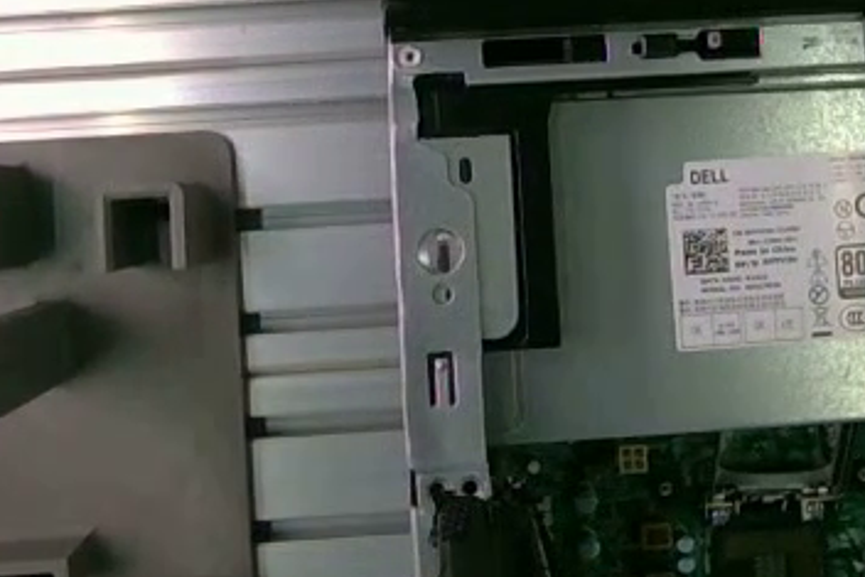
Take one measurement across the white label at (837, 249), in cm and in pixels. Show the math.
True size ≈ 4.1 cm
Edges: (831, 157), (844, 335)
Size in pixels = √((844 − 831)² + (335 − 157)²) = 178 px
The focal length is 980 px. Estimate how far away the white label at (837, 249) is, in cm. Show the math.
Depth = focal length × true size / size in pixels = 980 × 4.1 / 178 = 22.6 cm
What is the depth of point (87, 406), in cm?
36.5
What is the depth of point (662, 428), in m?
0.218
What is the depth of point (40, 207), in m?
0.368
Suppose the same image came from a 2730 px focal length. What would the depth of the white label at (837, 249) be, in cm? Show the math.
Depth = focal length × true size / size in pixels = 2730 × 4.1 / 178 = 62.9 cm
